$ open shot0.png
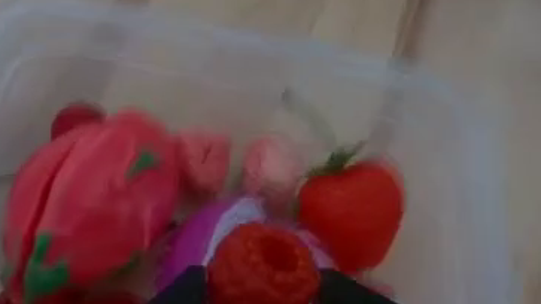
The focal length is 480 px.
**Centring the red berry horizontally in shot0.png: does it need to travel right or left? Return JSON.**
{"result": "right"}

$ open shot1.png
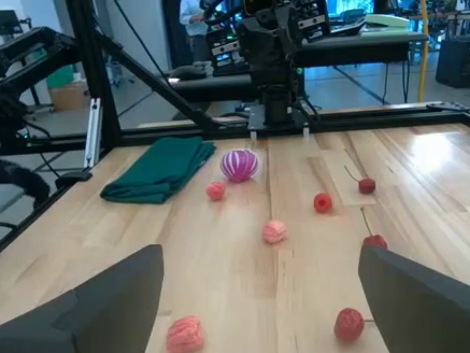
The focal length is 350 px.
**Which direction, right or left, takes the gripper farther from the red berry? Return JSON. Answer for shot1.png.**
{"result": "left"}

